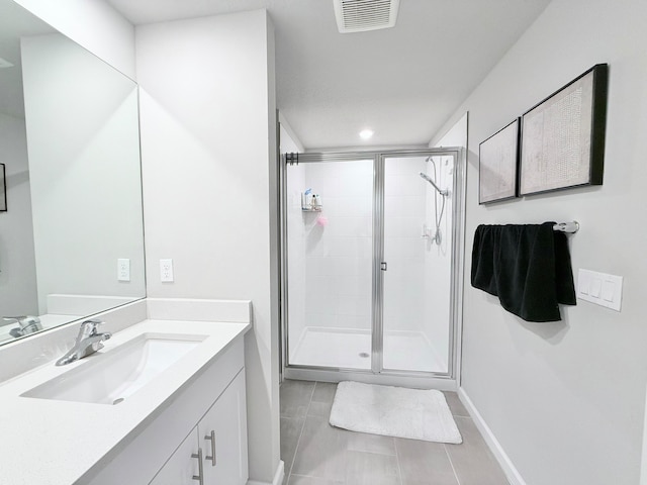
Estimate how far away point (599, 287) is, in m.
0.97
